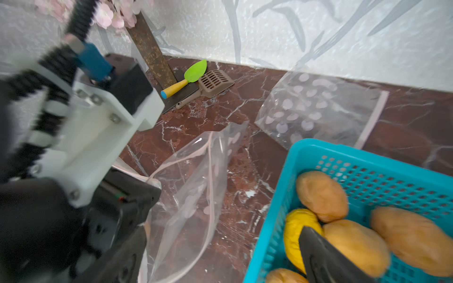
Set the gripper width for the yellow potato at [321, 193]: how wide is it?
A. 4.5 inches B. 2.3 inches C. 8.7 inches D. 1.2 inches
B

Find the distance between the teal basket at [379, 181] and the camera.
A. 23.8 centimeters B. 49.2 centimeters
A

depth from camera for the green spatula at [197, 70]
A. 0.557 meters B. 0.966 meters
A

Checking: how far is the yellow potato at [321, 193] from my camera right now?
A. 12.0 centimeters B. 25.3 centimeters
B

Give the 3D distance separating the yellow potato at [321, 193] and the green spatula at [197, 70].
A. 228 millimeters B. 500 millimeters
B

